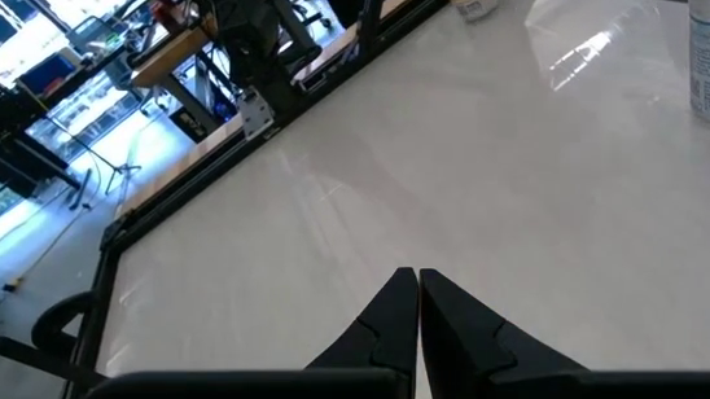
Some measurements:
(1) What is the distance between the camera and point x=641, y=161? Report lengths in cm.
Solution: 29.4 centimeters
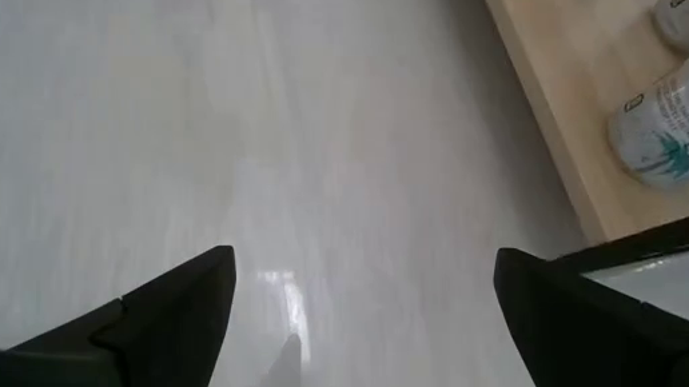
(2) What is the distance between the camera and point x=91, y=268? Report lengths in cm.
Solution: 18.3 centimeters
